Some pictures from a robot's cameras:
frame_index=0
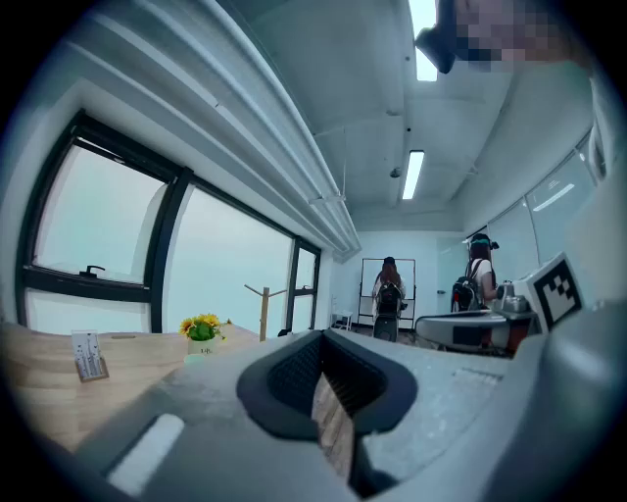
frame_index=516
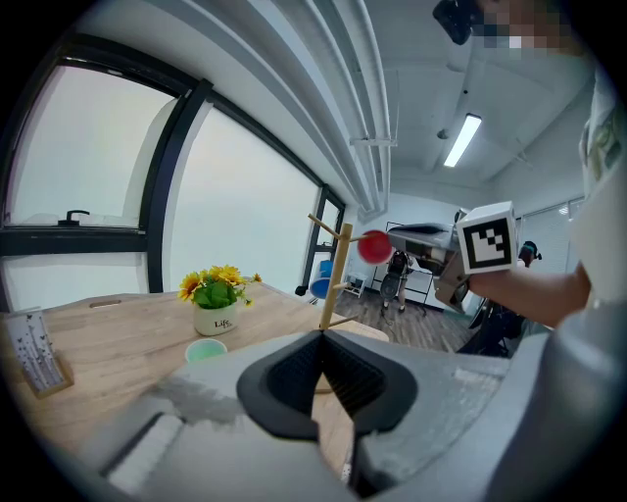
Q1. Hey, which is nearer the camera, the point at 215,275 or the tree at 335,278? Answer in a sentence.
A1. The tree at 335,278 is in front.

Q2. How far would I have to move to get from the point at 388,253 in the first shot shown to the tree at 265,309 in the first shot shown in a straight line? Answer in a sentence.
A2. I'd say 3.42 m.

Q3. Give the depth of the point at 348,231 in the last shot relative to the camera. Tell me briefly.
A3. 0.27 m or so.

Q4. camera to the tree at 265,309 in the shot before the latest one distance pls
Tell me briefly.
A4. Approximately 0.48 m.

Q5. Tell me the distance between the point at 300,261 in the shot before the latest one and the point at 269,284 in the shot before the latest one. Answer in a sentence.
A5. They're about 0.80 m apart.

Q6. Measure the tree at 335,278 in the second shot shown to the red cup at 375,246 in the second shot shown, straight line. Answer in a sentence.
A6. The distance is about 0.10 m.

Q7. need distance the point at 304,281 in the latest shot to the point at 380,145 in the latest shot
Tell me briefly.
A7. About 1.80 m, straight-line.

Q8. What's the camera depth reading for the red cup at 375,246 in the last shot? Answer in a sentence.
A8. The red cup at 375,246 in the last shot sits about 0.27 m away.

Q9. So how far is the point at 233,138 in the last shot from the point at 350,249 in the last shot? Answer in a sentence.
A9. It comes to 2.80 m.

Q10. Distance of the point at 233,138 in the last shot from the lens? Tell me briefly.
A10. Somewhere near 0.77 m.

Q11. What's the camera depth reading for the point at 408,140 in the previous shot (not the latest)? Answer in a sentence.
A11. That's 1.72 m.

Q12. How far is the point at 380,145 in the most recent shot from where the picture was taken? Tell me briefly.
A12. Roughly 1.06 m.

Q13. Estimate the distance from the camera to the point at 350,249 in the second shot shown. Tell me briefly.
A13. About 3.16 m from the camera.

